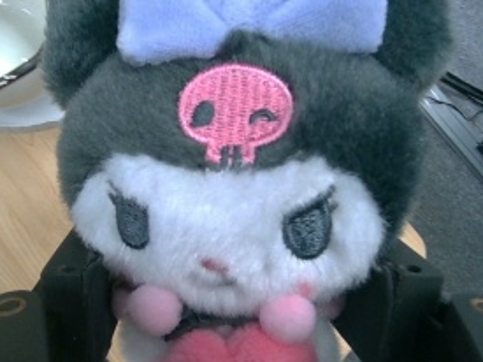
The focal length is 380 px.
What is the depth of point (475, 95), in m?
1.12
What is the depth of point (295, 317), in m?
0.07
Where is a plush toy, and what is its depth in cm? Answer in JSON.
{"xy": [241, 148], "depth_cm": 6.6}
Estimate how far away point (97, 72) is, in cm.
7.1
